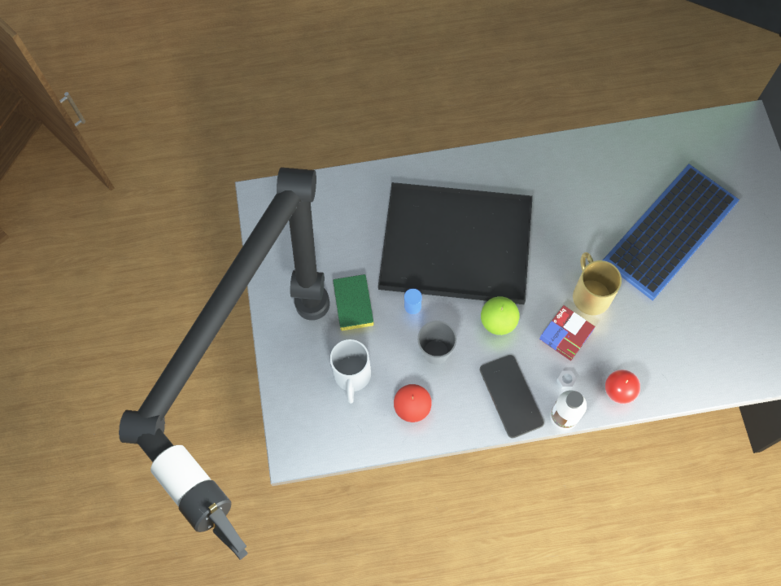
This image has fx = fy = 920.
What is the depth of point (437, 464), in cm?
240.5
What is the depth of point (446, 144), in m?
2.75
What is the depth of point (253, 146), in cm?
276.1
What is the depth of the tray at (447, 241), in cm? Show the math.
True span ≈ 30.0 cm
Endpoints: (384, 235), (528, 250)
Span in the image = sqrt((528 - 384)^2 + (250 - 235)^2) = 145 px
Distance = focal length * true span / span in the image = 920 * 30.0 / 145 = 190.3 cm
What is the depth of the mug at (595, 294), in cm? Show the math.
True span ≈ 10.9 cm
Endpoints: (591, 314), (603, 261)
Span in the image = sqrt((603 - 591)^2 + (314 - 261)^2) = 54 px
Distance = focal length * true span / span in the image = 920 * 10.9 / 54 = 185.7 cm
